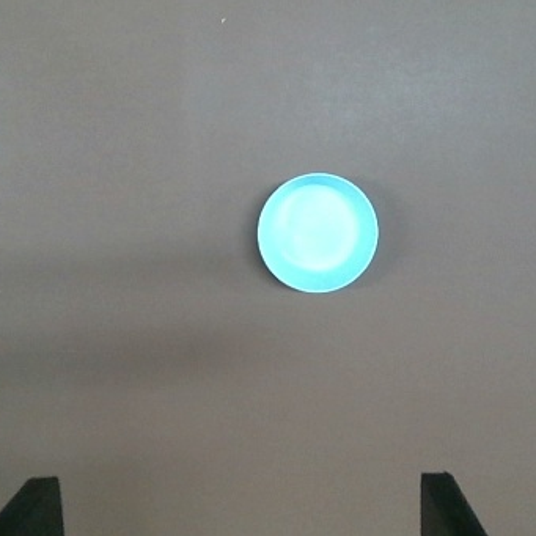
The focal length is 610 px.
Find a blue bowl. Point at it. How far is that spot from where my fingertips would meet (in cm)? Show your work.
Where the fingertips would meet: at (242, 484), depth ≈ 16.4 cm
Blue bowl: at (318, 230), depth ≈ 63.6 cm
Ahead = object depth - fingertip depth = 63.6 - 16.4 = 47.2 cm
Right of the fingertips ≈ 4.8 cm
Down from the fingertips ≈ -9.4 cm
Distance = √(ahead² + right² + down²) = √(47.2² + 4.8² + (-9.4)²) = 48.4 cm
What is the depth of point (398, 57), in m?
0.61
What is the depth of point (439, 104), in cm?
61.9
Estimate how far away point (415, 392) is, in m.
0.68
